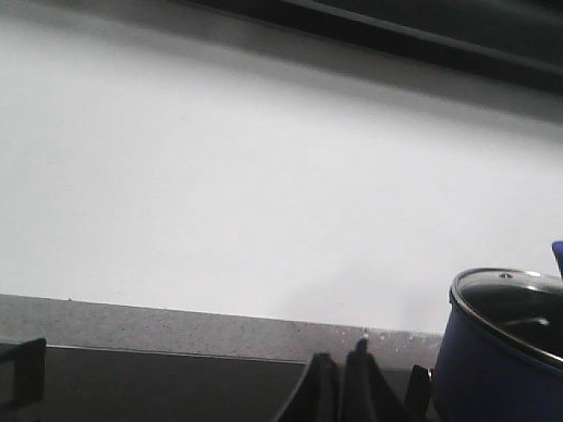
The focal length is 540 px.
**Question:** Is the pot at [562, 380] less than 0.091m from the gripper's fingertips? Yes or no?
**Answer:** no

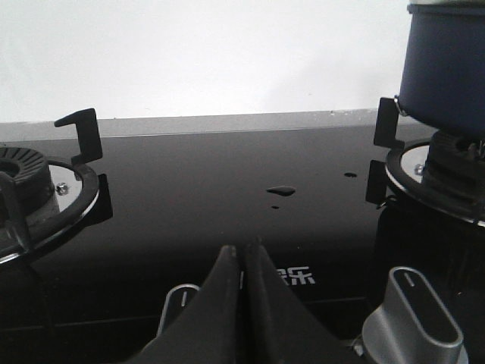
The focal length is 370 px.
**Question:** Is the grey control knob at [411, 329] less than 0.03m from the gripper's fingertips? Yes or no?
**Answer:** no

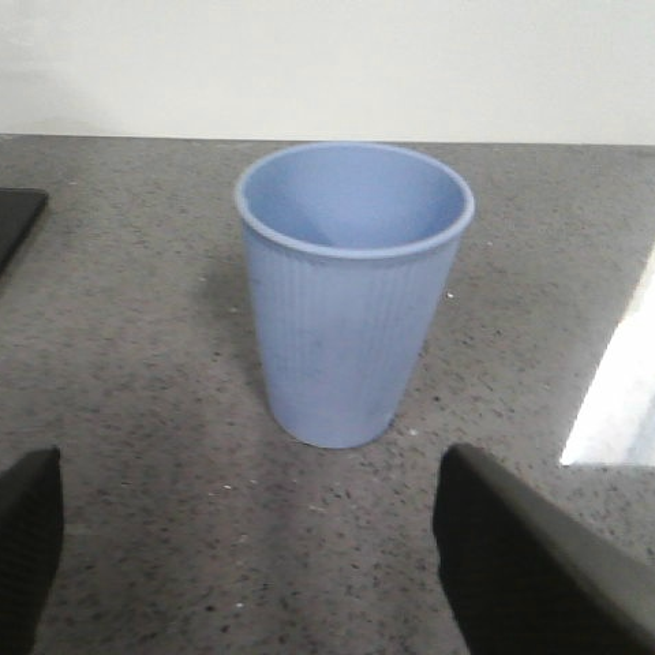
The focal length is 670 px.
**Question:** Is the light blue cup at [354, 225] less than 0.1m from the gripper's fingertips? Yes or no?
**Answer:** no

